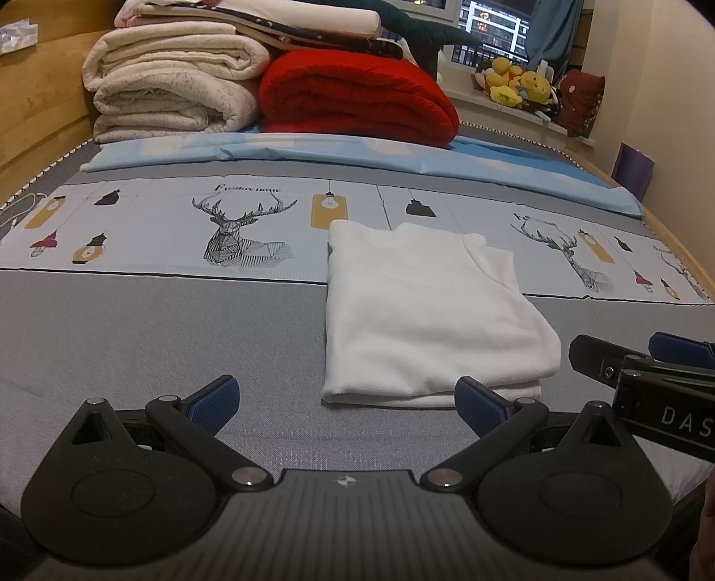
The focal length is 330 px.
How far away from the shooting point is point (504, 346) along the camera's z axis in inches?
11.82

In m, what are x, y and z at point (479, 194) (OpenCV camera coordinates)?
(0.299, -0.242, 0.699)

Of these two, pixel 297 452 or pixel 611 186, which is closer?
pixel 297 452

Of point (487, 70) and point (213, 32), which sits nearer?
point (213, 32)

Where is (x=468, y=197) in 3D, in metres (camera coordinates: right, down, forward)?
(0.260, -0.222, 0.672)

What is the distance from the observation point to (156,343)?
309 mm

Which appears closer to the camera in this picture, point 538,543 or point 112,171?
point 538,543

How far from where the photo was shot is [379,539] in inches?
1.75

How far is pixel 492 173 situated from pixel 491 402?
0.840m

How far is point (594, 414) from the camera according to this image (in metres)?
0.074

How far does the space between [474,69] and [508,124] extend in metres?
0.892

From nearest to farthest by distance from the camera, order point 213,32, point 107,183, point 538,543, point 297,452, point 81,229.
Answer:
point 538,543 < point 297,452 < point 81,229 < point 107,183 < point 213,32

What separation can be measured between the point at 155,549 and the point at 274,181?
650 millimetres

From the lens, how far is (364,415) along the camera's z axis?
0.282 metres

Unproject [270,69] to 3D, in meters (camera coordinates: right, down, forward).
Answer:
(-0.220, -0.632, 0.740)

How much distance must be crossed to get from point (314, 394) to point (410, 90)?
2.665 ft

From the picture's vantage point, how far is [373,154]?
0.748 metres

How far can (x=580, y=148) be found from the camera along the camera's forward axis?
1.291 meters

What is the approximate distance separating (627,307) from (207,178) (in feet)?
2.823

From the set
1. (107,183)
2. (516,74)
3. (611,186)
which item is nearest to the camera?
(107,183)

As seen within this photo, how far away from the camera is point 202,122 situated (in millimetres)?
753

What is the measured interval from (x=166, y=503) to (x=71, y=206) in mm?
742

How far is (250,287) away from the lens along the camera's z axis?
1.272 ft
